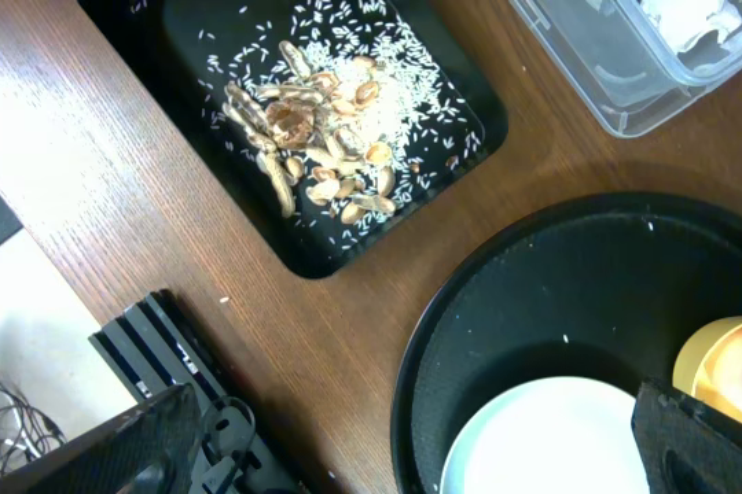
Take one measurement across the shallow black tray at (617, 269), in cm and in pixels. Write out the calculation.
Physical size ≈ 15.3 cm
Edge pixels: (550, 209), (614, 384)
Size in pixels = sqrt((614 - 550)^2 + (384 - 209)^2) = 186 px
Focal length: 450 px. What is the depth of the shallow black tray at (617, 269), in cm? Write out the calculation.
Depth = focal length * physical size / size in pixels = 450 * 15.3 / 186 = 37.0 cm
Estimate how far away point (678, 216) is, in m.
0.346
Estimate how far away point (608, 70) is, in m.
0.339
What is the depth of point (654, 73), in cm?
33.6
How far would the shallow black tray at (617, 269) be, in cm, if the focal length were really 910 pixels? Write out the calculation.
Depth = focal length * physical size / size in pixels = 910 * 15.3 / 186 = 74.9 cm
